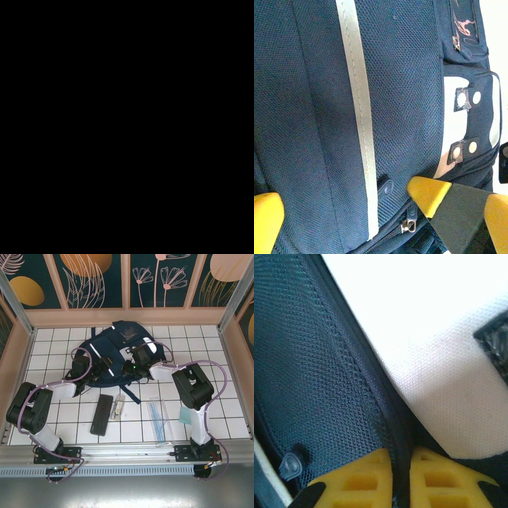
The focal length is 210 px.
To center on the backpack at 306,360, the arm must translate left.
To bring the jaws onto the backpack at 306,360 vertically in the wrist view, the gripper should travel 3.8 cm up.
The approach-axis offset between the TCP and the backpack at 306,360 is 2.6 cm.
